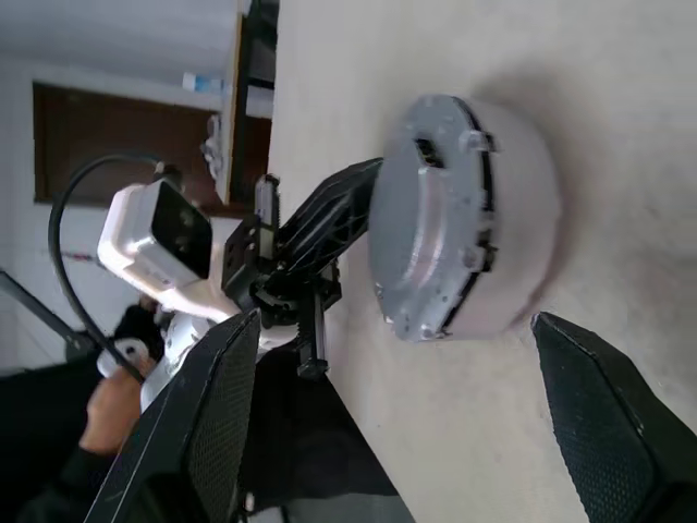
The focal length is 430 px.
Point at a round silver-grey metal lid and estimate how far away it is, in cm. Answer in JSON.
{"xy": [431, 207], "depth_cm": 13.0}
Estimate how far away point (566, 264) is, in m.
0.132
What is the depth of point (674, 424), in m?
0.065
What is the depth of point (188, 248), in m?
0.196
